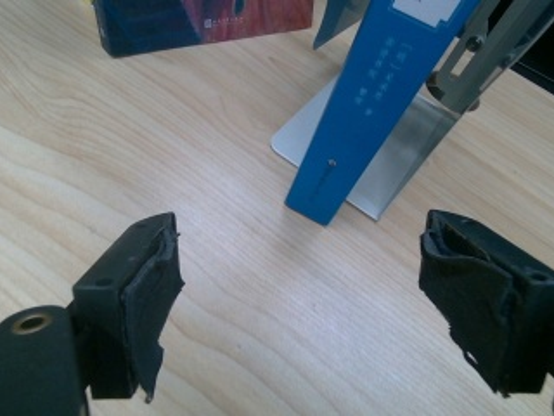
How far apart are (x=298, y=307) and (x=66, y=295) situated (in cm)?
10.8

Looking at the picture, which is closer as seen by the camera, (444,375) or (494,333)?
(494,333)

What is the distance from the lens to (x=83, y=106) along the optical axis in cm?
22.3

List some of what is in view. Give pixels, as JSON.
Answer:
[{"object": "metal bookend", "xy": [388, 148]}]

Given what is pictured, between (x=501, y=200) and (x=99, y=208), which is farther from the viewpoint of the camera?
(x=501, y=200)

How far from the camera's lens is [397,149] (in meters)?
0.261

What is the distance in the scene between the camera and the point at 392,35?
12.3 cm

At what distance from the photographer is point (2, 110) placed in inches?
8.22

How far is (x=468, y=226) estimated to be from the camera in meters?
0.089

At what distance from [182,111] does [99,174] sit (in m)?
0.067

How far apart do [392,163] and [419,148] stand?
0.031 meters

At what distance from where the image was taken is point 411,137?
0.893 ft

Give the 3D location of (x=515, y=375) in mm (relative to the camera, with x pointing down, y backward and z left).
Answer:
(32, -72, -45)

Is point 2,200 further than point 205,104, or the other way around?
point 205,104

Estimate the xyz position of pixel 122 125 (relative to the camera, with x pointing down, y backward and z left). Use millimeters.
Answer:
(-49, -222, 93)

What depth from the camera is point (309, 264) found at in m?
0.201

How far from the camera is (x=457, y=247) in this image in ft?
0.282

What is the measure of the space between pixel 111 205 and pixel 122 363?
142mm
